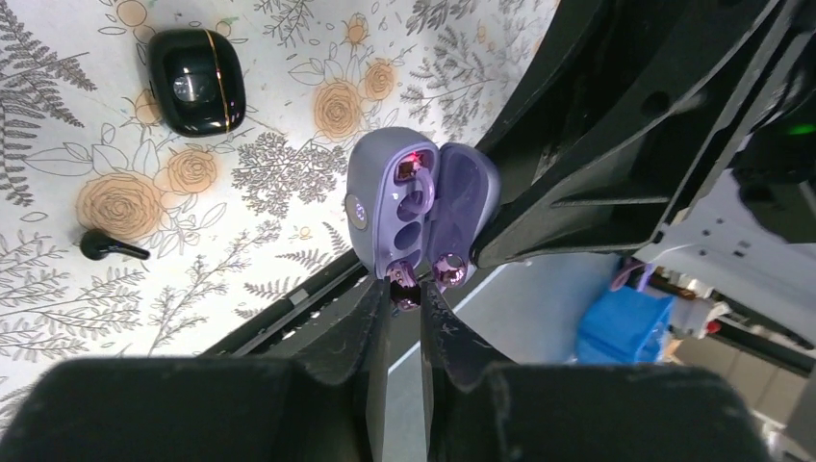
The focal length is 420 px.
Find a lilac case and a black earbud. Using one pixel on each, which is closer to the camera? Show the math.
Lilac case: at (397, 235), depth ≈ 16.2 cm
Black earbud: at (97, 244), depth ≈ 20.9 cm
Compare the depths: 16.2 < 20.9
Closer to the camera: lilac case
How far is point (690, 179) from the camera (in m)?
0.162
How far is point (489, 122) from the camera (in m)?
0.412
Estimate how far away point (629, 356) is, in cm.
71.5
